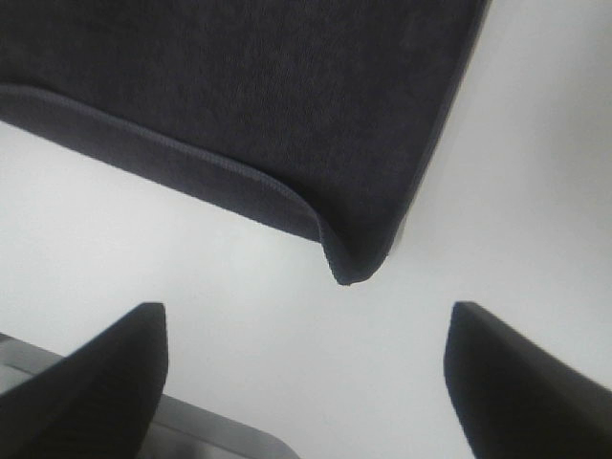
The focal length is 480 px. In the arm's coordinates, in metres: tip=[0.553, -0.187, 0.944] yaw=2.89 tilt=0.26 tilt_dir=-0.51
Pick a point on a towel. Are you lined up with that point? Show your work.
Towel: pixel (238, 97)
Spot straight below the gripper: (378, 171)
Error right in the image ≈ -0.096 m
Error up in the image ≈ 0.044 m
Image right, in the arm's axes = (cos(yaw), sin(yaw)) = (cos(2.89), sin(2.89)) = (-0.969, 0.249)
Image up, in the arm's axes = (-sin(yaw), cos(yaw)) = (-0.249, -0.969)
Move = error right × image right + error up × image up = -0.096 × (-0.969, 0.249) + 0.044 × (-0.249, -0.969) = (0.082, -0.067) m
Goal = tip + move = (0.553, -0.187) + (0.082, -0.067) = (0.635, -0.254) m
Length of the move = √(0.082² + (-0.067)²) = 0.106 m
Lined up (within 0.02 m)? 0.106 ≥ 0.02, so no
